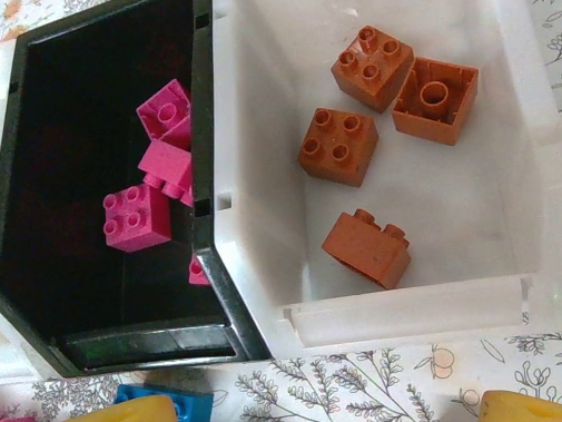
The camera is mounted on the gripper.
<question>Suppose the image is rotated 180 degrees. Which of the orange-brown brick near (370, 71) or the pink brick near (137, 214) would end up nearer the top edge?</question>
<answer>The pink brick</answer>
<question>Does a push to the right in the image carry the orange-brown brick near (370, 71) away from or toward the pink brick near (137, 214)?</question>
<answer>Away from</answer>
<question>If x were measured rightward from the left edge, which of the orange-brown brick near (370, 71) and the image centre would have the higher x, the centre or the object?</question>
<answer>The object</answer>
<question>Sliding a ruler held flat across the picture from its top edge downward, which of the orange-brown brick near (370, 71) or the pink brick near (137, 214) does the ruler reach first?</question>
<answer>The orange-brown brick</answer>
